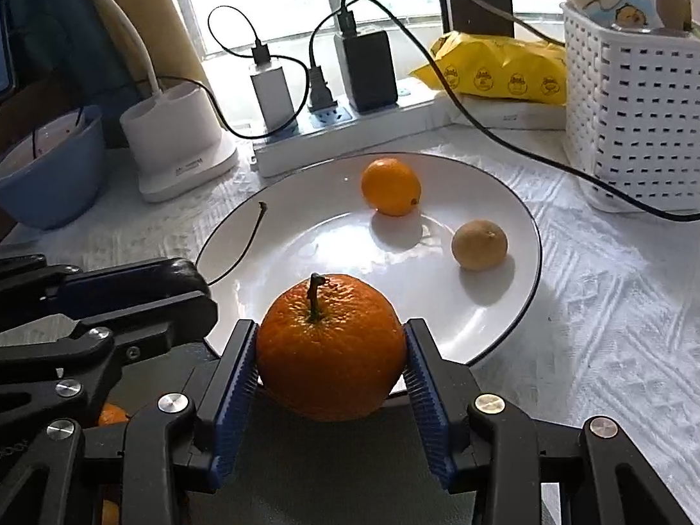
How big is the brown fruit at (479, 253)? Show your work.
True size ≈ 2.6 cm
Edge pixels: (479, 219), (479, 272)
Apparent size = 272 − 219 = 53 px
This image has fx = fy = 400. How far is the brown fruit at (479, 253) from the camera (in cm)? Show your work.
Distance from the camera = focal length × true size ÷ apparent size = 400 × 2.6 ÷ 53 = 19.6 cm
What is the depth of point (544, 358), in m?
0.15
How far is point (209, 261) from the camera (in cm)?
20.9
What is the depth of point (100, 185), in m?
0.37
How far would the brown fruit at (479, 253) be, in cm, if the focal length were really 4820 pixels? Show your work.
Distance from the camera = focal length × true size ÷ apparent size = 4820 × 2.6 ÷ 53 = 236.5 cm
